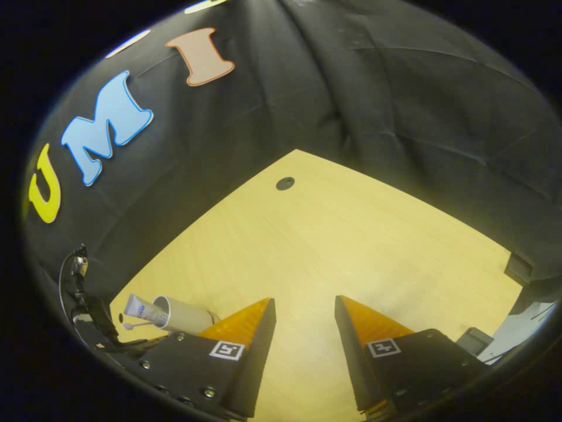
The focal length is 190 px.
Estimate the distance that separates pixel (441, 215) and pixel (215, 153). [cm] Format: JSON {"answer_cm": 62.1}
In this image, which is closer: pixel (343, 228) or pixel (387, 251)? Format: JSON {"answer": "pixel (387, 251)"}
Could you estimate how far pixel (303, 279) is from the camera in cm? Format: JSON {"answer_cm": 29.2}
